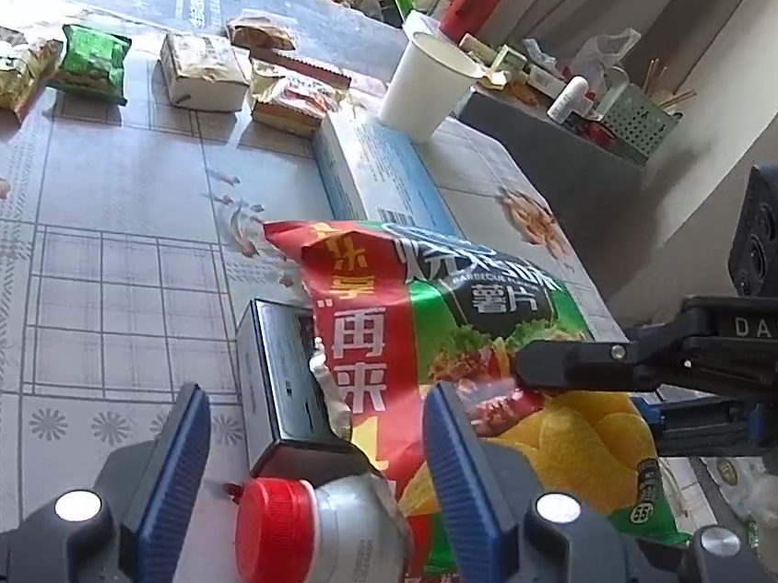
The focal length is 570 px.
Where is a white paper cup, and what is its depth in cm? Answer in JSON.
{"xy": [434, 75], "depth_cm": 45.1}
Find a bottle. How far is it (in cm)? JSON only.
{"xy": [332, 536], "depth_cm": 17.2}
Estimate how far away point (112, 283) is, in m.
0.264
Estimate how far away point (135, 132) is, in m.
0.349
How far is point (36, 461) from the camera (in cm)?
18.9
